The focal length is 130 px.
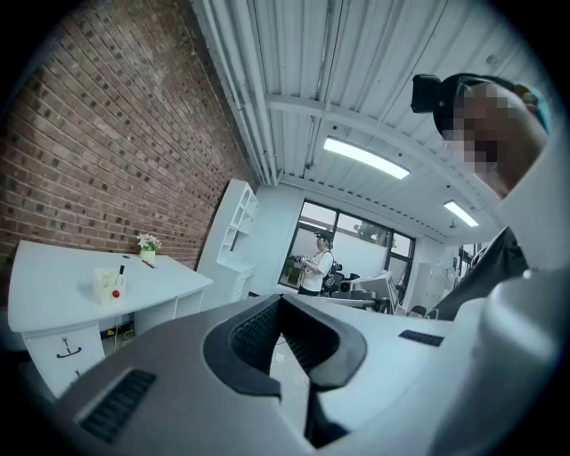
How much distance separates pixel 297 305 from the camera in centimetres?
8.7

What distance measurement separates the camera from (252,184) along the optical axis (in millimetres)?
2762

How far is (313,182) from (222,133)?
7.406ft

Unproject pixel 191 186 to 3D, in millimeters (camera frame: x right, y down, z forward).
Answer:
(-941, -427, 1198)

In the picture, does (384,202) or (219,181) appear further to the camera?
(384,202)

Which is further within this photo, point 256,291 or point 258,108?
point 256,291

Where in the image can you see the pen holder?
(109, 286)

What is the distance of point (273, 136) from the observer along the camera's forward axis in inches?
75.21

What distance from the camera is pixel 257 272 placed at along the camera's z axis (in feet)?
8.871

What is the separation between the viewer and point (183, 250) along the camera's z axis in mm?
1330

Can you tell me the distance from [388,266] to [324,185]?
2.779m

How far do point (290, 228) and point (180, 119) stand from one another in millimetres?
2549

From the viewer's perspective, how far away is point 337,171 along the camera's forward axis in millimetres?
2404

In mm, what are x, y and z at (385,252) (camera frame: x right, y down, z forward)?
(2753, 668, 3081)

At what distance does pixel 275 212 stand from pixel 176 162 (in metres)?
2.190

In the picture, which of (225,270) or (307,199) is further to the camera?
(307,199)

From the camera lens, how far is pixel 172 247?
1139 millimetres

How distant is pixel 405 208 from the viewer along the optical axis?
261.9 cm
